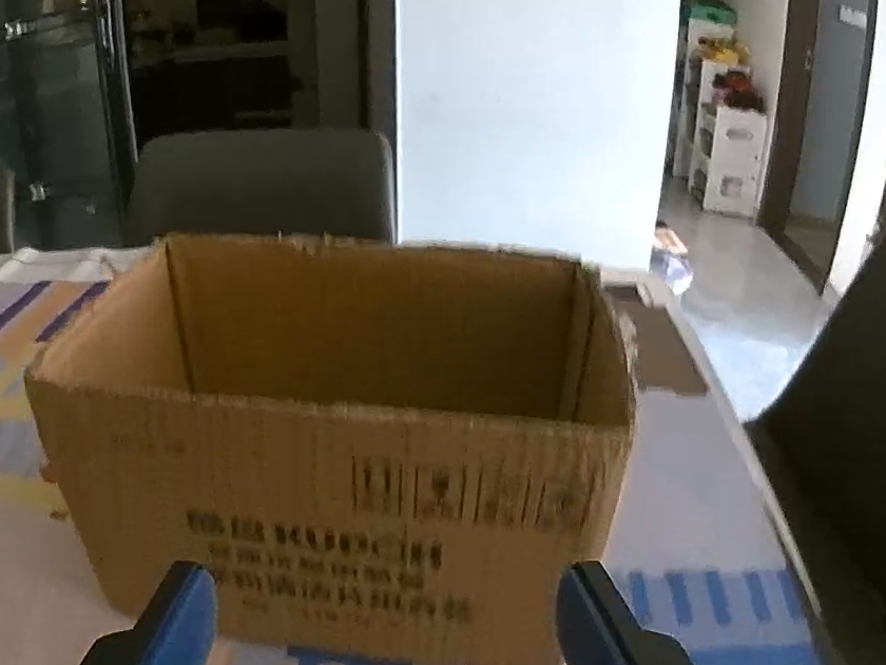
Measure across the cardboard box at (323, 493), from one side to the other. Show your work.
Real size ≈ 20.2 cm
Edge pixels: (313, 646), (340, 242)
Size in pixels = √((340 - 313)² + (646 - 242)²) = 405 px
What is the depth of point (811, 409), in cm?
69.4
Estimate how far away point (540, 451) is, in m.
0.201
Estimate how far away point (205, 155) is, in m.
0.815
